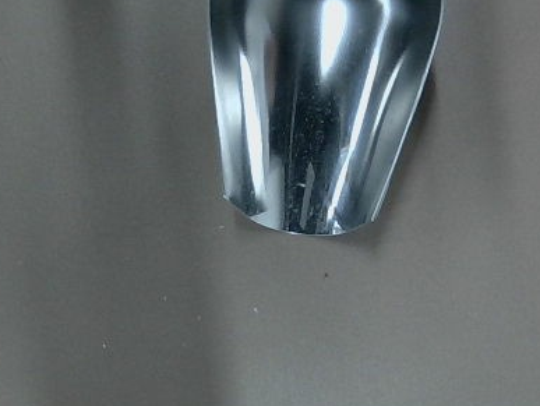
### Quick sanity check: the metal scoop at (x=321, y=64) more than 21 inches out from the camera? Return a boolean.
false

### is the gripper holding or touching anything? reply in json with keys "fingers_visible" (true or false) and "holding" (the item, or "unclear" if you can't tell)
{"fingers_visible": false, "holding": "unclear"}

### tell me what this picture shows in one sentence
a shiny, curved metal piece that looks like a scoop comes in from the top over a plain grey surface with a few tiny specks on it.

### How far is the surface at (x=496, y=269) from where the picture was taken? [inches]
11.8 inches

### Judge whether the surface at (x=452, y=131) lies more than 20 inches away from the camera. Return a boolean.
false

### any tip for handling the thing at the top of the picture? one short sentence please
keep your fingers off its thin front edge, since it could be sharp.

